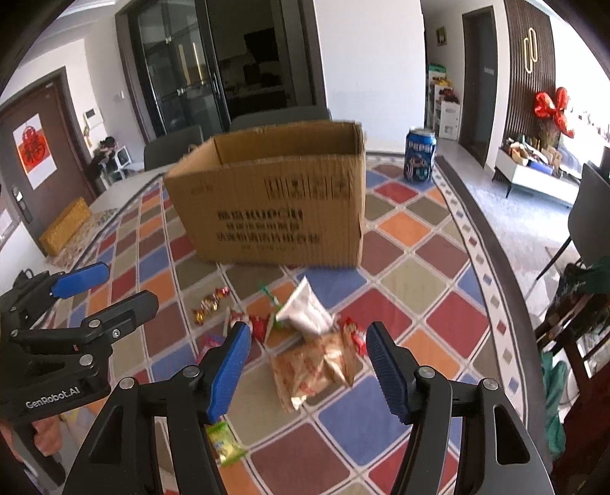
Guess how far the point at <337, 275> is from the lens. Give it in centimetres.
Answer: 29.4 cm
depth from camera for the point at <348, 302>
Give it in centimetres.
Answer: 26.4 cm
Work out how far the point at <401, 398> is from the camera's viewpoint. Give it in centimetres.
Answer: 6.6 cm
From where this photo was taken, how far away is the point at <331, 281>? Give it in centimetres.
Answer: 28.8 cm
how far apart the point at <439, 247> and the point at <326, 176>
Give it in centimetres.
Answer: 20.8 cm
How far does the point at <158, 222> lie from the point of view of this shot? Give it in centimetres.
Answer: 45.5 cm
